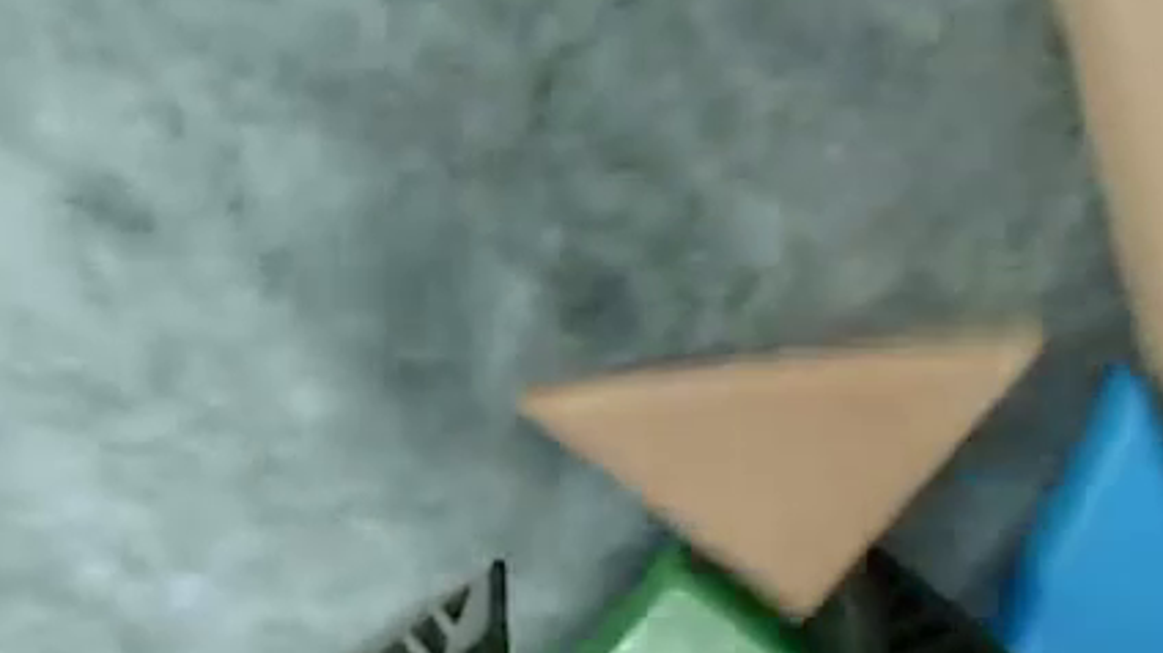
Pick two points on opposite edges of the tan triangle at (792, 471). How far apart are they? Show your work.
True span ≈ 2.5 cm
Edge pixels: (777, 348), (810, 615)
Span in the image = sqrt((810 - 777)^2 + (615 - 348)^2) = 269 px
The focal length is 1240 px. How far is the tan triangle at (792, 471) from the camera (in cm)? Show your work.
Depth = focal length * true span / span in the image = 1240 * 2.5 / 269 = 11.5 cm
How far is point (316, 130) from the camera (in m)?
0.11
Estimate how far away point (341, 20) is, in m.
0.10
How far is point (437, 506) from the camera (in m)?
0.12
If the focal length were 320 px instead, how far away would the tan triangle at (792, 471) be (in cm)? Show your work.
Depth = focal length * true span / span in the image = 320 * 2.5 / 269 = 3.0 cm
